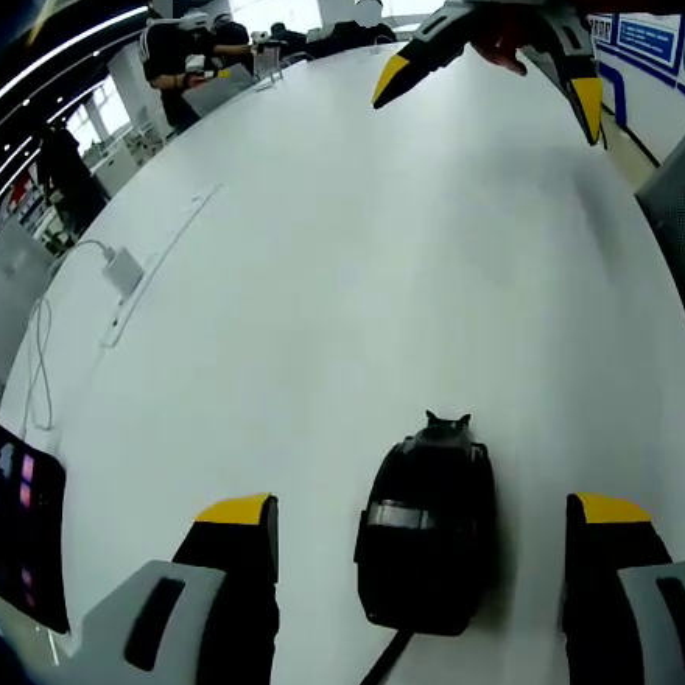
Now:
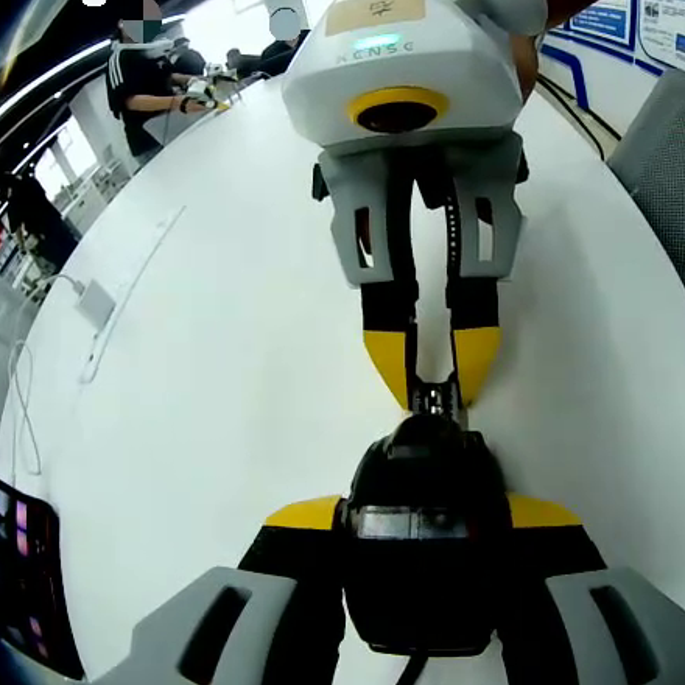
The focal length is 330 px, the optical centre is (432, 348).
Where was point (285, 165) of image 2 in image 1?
[326, 152]
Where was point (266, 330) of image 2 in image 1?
[296, 315]
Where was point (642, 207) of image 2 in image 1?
[662, 241]
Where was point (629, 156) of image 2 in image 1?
[658, 189]
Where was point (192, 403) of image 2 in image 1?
[216, 375]
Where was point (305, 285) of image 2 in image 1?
[337, 277]
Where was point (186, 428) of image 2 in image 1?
[207, 397]
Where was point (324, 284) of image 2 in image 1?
[355, 278]
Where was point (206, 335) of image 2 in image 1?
[235, 311]
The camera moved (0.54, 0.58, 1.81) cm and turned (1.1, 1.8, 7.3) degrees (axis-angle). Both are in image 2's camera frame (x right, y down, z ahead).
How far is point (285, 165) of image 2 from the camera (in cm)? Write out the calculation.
Same point in image 1: (326, 152)
Lens distortion: too large to triangulate
Depth: about 36.9 cm
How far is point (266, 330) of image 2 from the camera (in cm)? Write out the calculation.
Same point in image 1: (296, 315)
Lens distortion: too large to triangulate
Depth: about 22.0 cm
